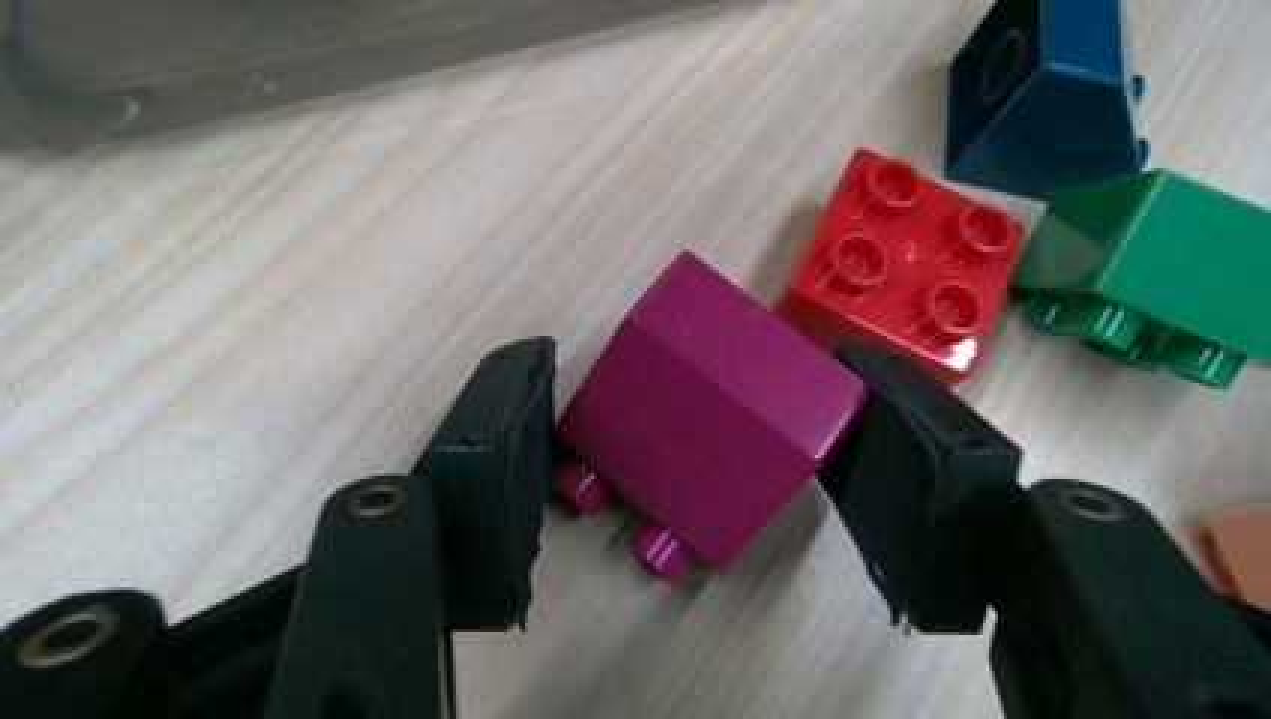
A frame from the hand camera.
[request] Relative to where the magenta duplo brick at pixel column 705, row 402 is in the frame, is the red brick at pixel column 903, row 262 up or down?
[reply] up
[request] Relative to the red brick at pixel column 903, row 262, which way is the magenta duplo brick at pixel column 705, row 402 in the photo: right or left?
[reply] left
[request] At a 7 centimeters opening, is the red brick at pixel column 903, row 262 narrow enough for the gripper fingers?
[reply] Yep
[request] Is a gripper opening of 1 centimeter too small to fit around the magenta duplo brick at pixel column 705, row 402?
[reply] Yep
